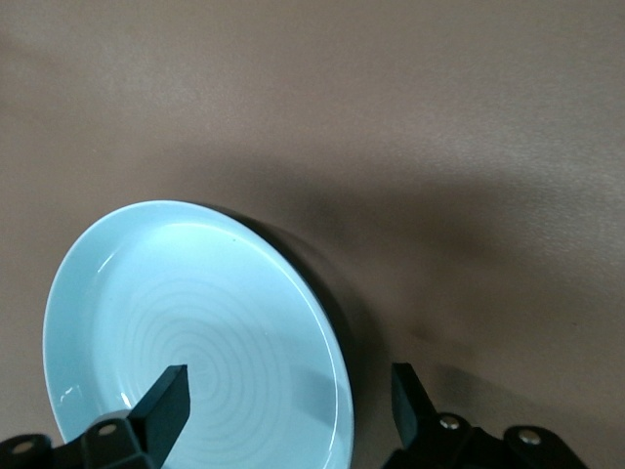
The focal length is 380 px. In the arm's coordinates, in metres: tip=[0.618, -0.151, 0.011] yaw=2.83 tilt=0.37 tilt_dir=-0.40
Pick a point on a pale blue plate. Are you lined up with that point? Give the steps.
Pale blue plate: at (166, 283)
Going straight down, the gripper lands at: (300, 362)
Offset right in the image ≈ -0.077 m
Offset up in the image ≈ 0.033 m
Image right, in the arm's axes = (cos(yaw), sin(yaw)) = (cos(2.83), sin(2.83)) = (-0.952, 0.307)
Image up, in the arm's axes = (-sin(yaw), cos(yaw)) = (-0.307, -0.952)
Move = offset right * image right + offset up * image up = -0.077 * (-0.952, 0.307) + 0.033 * (-0.307, -0.952) = (0.063, -0.055) m
New position = tip + move = (0.618, -0.151) + (0.063, -0.055) = (0.681, -0.206) m
Distance to move = sqrt(0.063^2 + (-0.055)^2) = 0.084 m
Lined up (within 0.02 m)? 0.084 >= 0.02, so no
